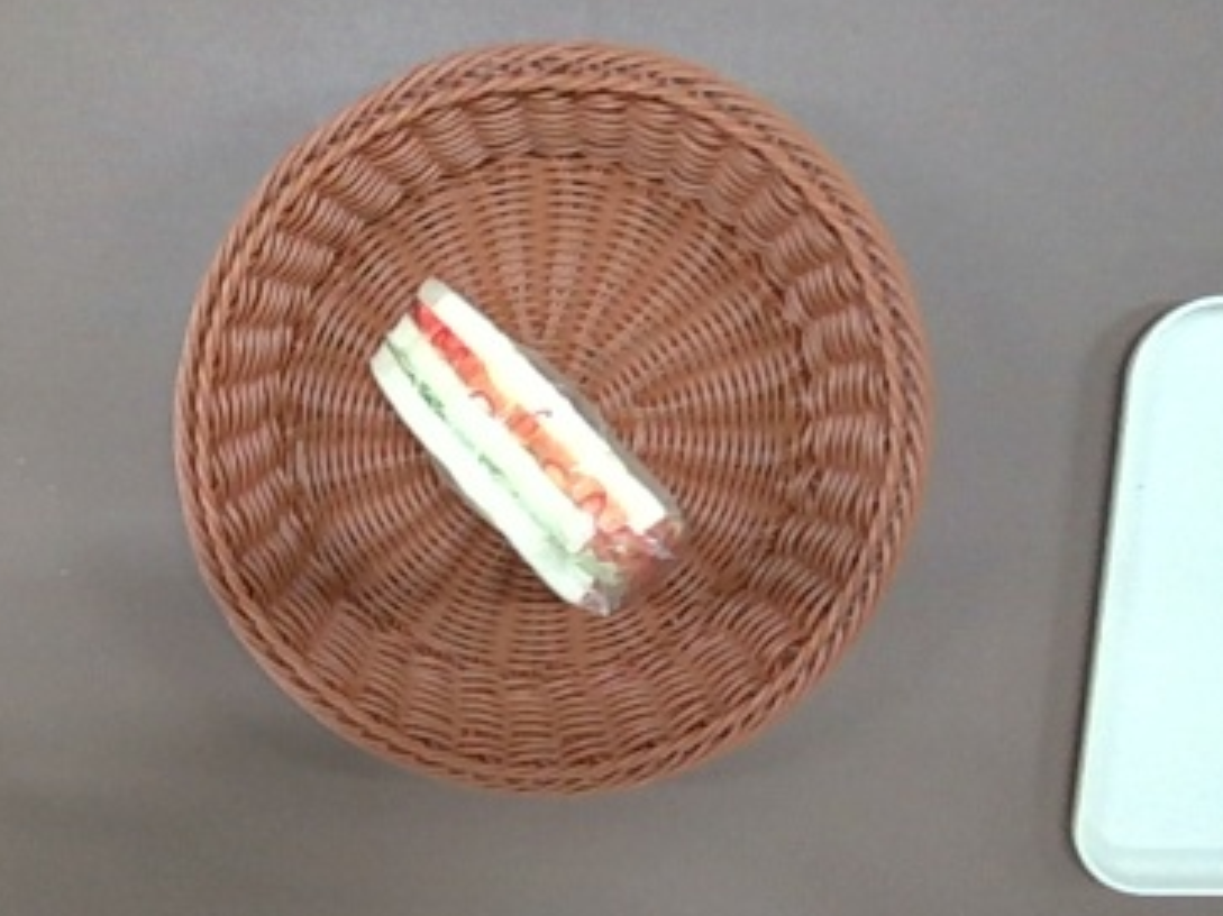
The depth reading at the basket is five hundred twenty-eight millimetres.
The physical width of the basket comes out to two hundred ninety-one millimetres.
